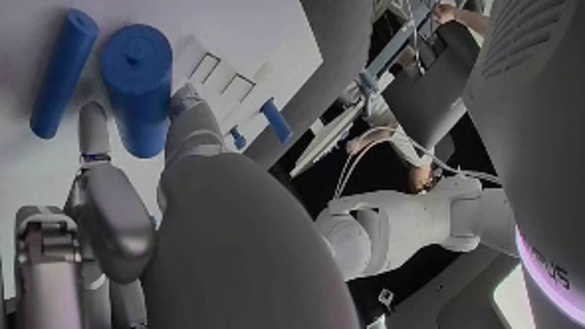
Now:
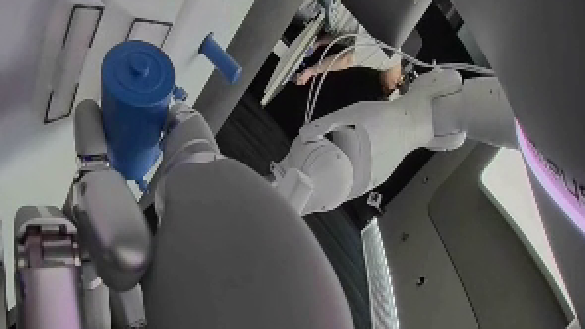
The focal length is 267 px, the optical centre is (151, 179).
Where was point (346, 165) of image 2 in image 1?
[365, 242]
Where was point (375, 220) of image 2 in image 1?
[383, 319]
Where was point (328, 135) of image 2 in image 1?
[353, 212]
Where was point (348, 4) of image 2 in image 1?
[387, 98]
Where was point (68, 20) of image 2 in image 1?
[199, 60]
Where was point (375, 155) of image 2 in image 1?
[393, 240]
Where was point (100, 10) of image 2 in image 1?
[217, 61]
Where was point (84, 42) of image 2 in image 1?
[200, 78]
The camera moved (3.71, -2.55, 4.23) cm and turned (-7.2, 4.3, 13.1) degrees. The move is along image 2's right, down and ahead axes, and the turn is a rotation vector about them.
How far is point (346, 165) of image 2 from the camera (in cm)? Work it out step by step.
Match in image 1: (365, 242)
Lens distortion: too large to triangulate
Depth by eye ≈ 30.2 cm
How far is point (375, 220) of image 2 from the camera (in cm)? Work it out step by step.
Match in image 1: (383, 319)
Lens distortion: too large to triangulate
Depth by eye ≈ 235.5 cm
